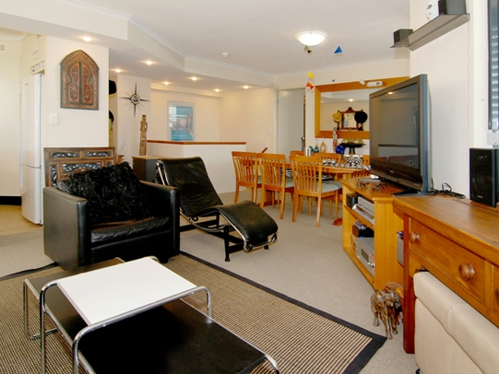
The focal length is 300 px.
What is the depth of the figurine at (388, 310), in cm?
171.0
